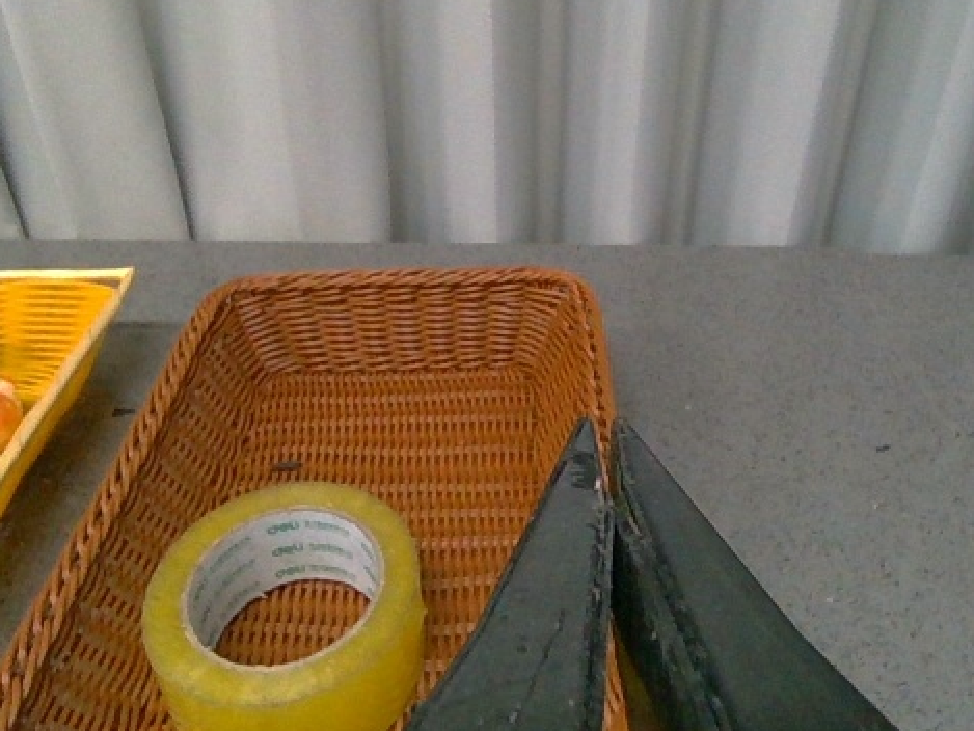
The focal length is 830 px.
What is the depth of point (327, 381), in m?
0.534
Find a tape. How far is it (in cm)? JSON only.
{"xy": [283, 534], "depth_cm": 38.0}
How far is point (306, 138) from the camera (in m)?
0.661
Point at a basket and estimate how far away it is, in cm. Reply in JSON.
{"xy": [435, 389], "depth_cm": 52.7}
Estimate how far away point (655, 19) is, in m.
0.624
